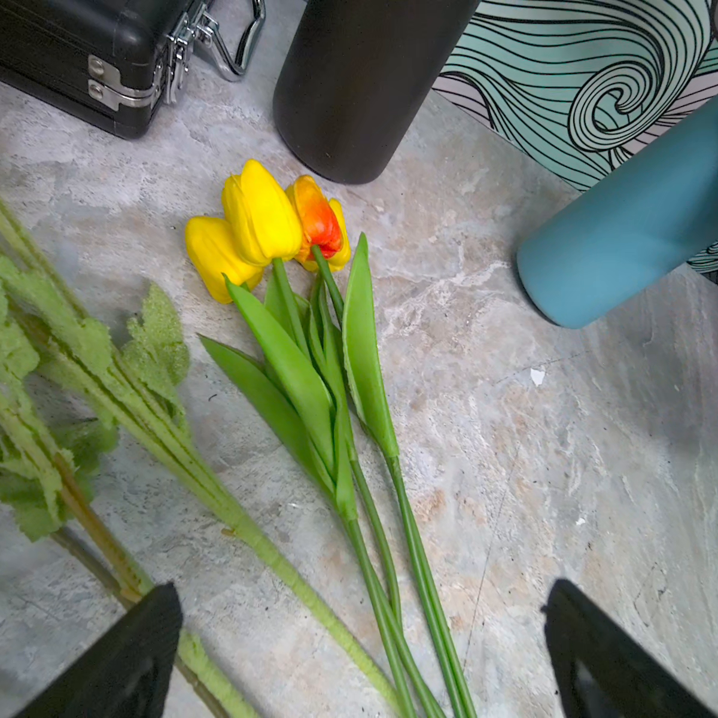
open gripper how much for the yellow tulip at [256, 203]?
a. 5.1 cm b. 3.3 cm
b
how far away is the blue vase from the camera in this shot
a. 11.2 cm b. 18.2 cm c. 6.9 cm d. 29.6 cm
d
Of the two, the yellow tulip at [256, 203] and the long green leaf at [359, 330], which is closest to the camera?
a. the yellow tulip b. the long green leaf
a
